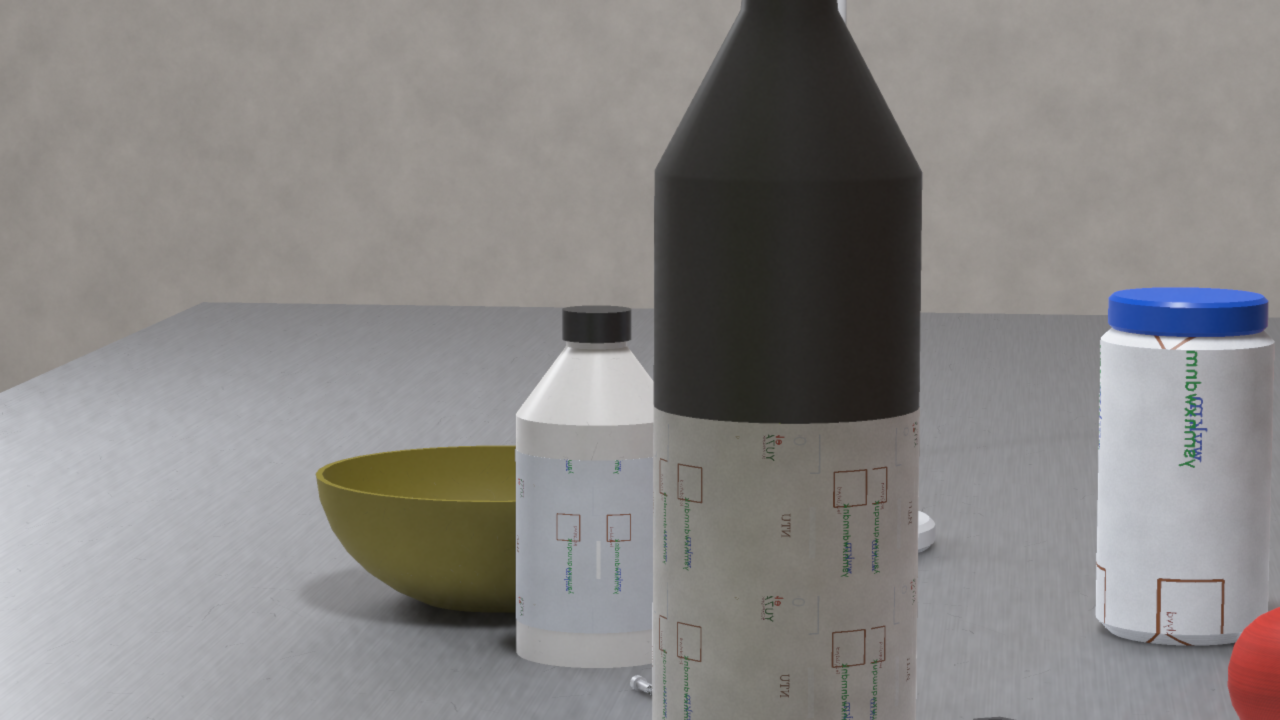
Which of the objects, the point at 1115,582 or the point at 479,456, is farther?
the point at 479,456

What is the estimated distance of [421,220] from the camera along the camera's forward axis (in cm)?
414.6

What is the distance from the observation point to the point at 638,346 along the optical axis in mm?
2624

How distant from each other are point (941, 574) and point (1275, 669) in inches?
15.79

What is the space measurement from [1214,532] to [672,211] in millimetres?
477

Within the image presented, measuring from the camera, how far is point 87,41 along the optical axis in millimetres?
4273

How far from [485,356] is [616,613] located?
3.583 ft

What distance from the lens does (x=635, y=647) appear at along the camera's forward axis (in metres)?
1.484

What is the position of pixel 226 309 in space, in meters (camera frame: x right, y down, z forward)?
(-0.341, -0.042, 2.872)

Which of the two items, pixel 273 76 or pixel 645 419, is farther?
pixel 273 76

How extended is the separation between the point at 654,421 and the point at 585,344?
339mm

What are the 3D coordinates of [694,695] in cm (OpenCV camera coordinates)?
(1.8, 10.9, 113.4)

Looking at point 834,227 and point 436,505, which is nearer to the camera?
point 834,227

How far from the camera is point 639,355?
2.568 m

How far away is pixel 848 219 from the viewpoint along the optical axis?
1.107 meters

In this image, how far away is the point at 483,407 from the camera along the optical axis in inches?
90.04

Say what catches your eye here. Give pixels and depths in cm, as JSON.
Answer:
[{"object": "bottle", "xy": [586, 501], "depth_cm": 147.2}]

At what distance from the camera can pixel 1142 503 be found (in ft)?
5.000
